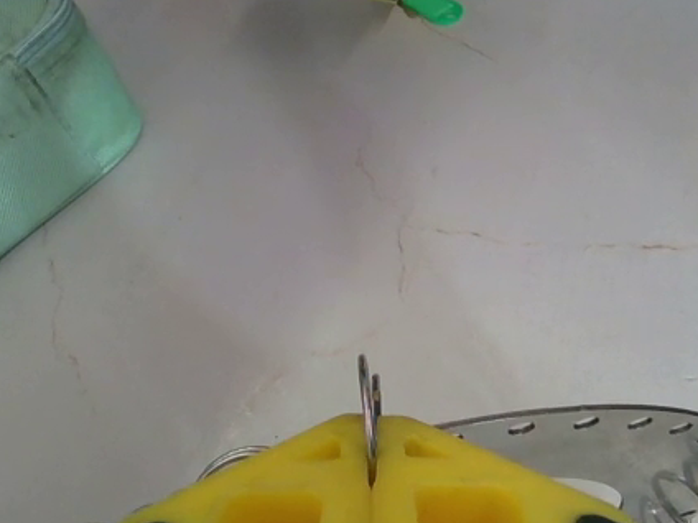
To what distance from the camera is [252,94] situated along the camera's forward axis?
380mm

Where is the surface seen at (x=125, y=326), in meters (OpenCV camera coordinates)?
(-0.101, 0.029, 0.300)

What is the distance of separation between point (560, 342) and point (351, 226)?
0.358 ft

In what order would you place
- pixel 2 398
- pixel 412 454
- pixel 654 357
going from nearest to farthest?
1. pixel 412 454
2. pixel 654 357
3. pixel 2 398

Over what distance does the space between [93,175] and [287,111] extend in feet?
0.37

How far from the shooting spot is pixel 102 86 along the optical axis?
1.114 feet

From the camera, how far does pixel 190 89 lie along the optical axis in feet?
1.30

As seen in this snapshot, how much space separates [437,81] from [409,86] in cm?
1.6

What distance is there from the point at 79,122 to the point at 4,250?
2.98 inches

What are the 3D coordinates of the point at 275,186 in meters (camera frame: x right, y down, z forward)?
(-0.037, -0.039, 0.332)

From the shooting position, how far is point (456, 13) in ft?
1.26

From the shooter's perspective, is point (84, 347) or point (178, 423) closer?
point (178, 423)

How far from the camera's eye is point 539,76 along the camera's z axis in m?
0.34

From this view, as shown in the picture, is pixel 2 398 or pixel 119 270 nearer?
pixel 2 398

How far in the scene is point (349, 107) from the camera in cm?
35.6

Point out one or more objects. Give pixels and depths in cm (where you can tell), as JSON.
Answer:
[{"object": "small green-headed key", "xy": [433, 5], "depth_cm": 39.1}, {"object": "thin silver wire keyring", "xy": [367, 393]}]

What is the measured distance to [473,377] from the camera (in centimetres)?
25.2

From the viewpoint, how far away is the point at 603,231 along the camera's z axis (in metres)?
0.28
